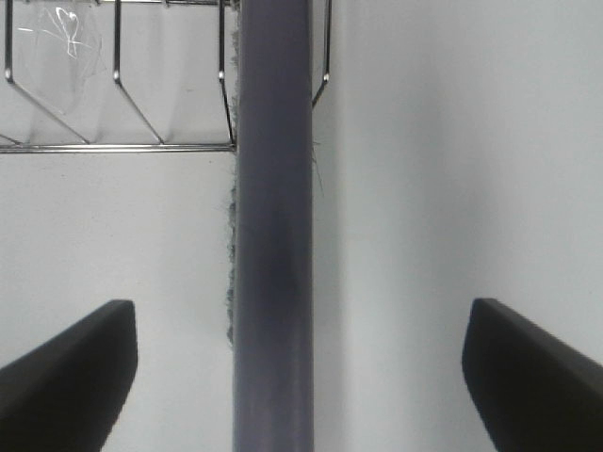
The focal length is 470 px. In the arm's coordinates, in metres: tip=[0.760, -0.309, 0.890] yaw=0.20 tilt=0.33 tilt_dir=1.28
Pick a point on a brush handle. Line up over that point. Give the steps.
Brush handle: at (274, 245)
Where the gripper would land: (279, 290)
Offset right in the picture ≈ -0.001 m
Offset up in the picture ≈ 0.015 m
Picture right, in the arm's axes = (cos(yaw), sin(yaw)) = (cos(0.20), sin(0.20)) = (0.980, 0.199)
Picture up, in the arm's axes = (-sin(yaw), cos(yaw)) = (-0.199, 0.980)
Move = offset right × picture right + offset up × picture up = -0.001 × (0.980, 0.199) + 0.015 × (-0.199, 0.980) = (-0.004, 0.015) m
Goal = tip + move = (0.760, -0.309) + (-0.004, 0.015) = (0.756, -0.294) m
Distance to move = √((-0.004)² + 0.015²) = 0.016 m
Lined up to begin with (within 0.02 m)? 0.016 < 0.02, so yes
